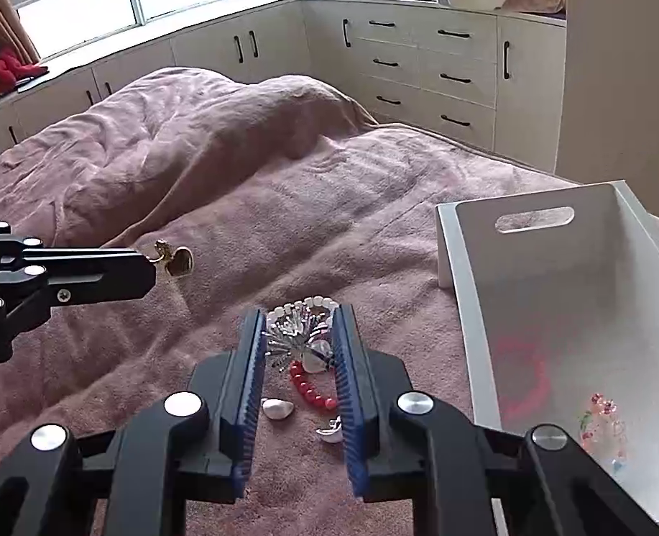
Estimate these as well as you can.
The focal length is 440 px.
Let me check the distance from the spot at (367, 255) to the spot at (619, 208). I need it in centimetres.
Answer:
26.2
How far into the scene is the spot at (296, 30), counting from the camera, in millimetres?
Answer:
1911
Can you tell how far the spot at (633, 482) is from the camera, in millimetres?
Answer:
242
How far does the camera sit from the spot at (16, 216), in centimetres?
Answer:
65.4
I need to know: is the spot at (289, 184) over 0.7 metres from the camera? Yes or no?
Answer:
No.
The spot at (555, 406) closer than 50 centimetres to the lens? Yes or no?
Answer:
Yes.
